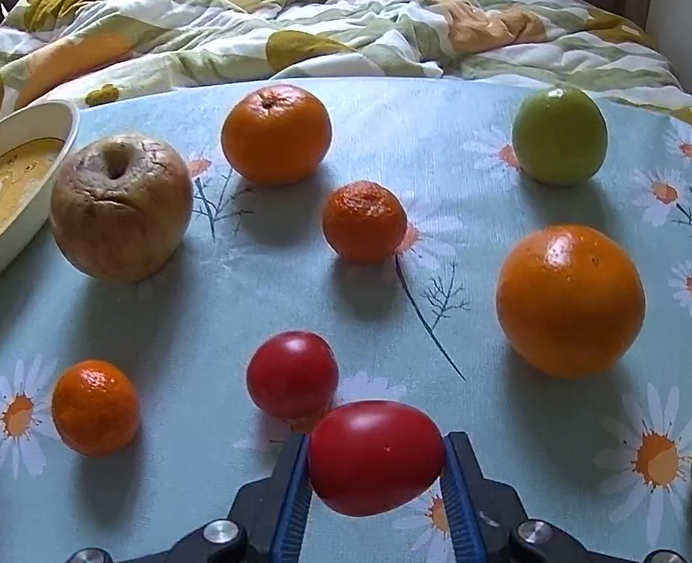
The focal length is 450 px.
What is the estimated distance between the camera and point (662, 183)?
231 millimetres

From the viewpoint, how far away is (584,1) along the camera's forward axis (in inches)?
37.71

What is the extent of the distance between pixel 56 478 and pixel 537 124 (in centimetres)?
28.3

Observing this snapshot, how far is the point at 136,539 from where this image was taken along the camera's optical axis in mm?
138

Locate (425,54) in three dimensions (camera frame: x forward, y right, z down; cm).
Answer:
(65.8, 12.2, -37.0)

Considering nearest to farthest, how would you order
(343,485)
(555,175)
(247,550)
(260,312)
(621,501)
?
(247,550) < (343,485) < (621,501) < (260,312) < (555,175)

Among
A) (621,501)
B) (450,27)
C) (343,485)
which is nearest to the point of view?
(343,485)

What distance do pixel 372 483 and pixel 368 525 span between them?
0.056 meters

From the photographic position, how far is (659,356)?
165mm

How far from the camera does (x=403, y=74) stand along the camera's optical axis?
1.855ft

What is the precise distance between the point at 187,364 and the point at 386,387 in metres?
0.085

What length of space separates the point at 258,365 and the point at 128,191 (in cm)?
9.3

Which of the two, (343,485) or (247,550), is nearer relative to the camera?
(247,550)

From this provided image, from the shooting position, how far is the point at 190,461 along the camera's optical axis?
156mm

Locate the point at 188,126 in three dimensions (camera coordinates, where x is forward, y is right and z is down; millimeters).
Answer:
(292, -111, -111)

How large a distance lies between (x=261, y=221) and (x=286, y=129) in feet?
0.158

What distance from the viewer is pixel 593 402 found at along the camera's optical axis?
15.7 cm

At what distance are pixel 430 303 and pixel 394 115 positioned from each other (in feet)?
0.477

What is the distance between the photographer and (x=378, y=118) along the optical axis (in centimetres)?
27.6

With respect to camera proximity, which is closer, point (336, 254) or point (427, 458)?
point (427, 458)

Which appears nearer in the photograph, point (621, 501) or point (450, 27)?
point (621, 501)

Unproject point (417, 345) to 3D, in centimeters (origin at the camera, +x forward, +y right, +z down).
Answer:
(17.9, 2.9, 2.6)

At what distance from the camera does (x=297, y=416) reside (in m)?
0.154
